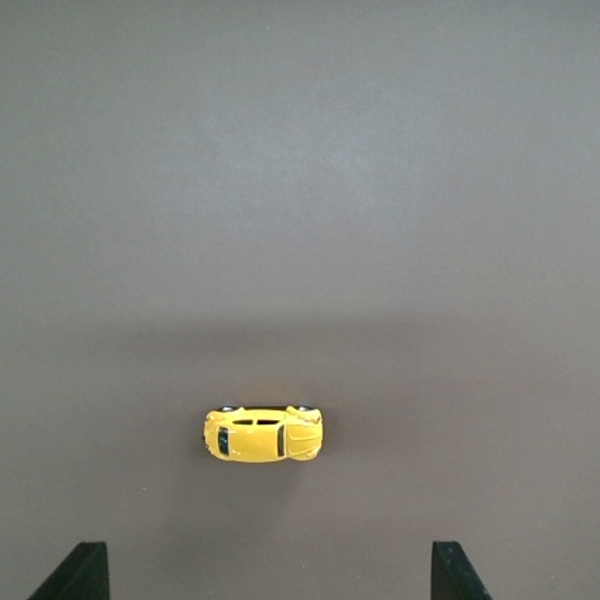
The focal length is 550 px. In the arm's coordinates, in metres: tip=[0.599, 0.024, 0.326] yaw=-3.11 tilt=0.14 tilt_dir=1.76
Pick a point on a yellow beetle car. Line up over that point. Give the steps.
Yellow beetle car: pixel (255, 432)
Going straight down, the gripper lands at: (285, 332)
Error right in the image ≈ -0.027 m
Error up in the image ≈ -0.078 m
Image right, in the arm's axes = (cos(yaw), sin(yaw)) = (cos(-3.11), sin(-3.11)) = (-1.000, -0.032)
Image up, in the arm's axes = (-sin(yaw), cos(yaw)) = (0.032, -1.000)
Move = error right × image right + error up × image up = -0.027 × (-1.000, -0.032) + (-0.078) × (0.032, -1.000) = (0.025, 0.079) m
New position = tip + move = (0.599, 0.024) + (0.025, 0.079) = (0.624, 0.103) m
Distance to move = √(0.025² + 0.079²) = 0.083 m
Lined up to begin with (within 0.02 m)? 0.083 ≥ 0.02, so no
